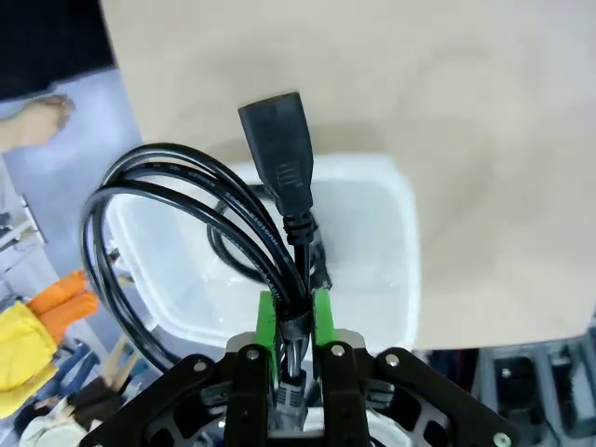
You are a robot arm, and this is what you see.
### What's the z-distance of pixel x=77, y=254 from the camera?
That's 228.1cm.

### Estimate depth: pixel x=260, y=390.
8.8cm, roughly.

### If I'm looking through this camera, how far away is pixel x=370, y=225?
Maybe 38.0cm.

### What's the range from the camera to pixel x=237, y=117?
Close to 36.9cm.

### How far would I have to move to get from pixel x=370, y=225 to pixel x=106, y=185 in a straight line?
approx 29.8cm

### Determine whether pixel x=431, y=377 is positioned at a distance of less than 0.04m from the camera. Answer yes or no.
No

